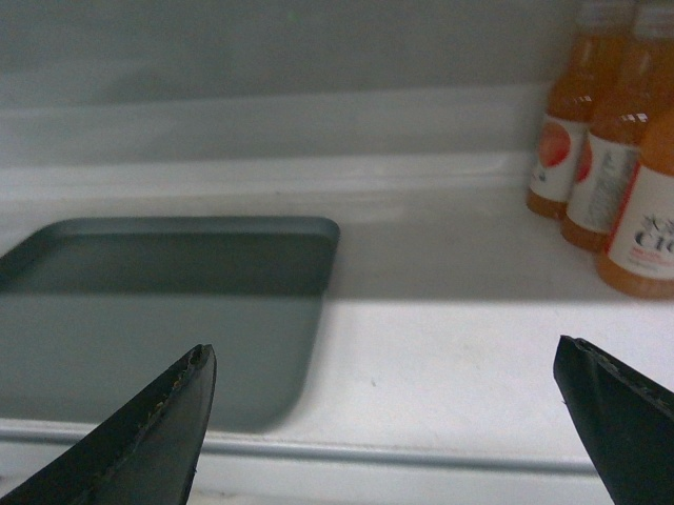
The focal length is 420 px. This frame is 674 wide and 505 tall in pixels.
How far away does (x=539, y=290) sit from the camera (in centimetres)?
36.5

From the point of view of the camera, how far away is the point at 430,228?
458 mm

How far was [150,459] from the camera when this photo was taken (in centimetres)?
7.2

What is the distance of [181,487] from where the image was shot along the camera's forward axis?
84 millimetres

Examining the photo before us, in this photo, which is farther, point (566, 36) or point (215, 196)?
point (215, 196)

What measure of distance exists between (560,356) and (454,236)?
0.35m

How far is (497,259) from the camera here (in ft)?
1.34

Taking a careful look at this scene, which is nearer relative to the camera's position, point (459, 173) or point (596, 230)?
point (596, 230)

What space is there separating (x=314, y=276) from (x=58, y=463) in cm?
32.9

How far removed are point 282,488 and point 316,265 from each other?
0.20m

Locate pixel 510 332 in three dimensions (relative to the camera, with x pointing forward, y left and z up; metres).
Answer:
(0.327, -0.127, -0.057)

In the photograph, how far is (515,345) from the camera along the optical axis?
0.32 meters

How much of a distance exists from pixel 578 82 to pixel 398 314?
0.27 meters

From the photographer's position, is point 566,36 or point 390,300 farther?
point 566,36

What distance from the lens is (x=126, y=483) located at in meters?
0.07

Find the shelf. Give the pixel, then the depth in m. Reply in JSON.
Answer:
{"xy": [442, 315], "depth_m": 0.347}

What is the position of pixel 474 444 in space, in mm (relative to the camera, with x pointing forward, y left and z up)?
(254, -78, -112)

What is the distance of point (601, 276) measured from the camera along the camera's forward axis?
14.62 inches
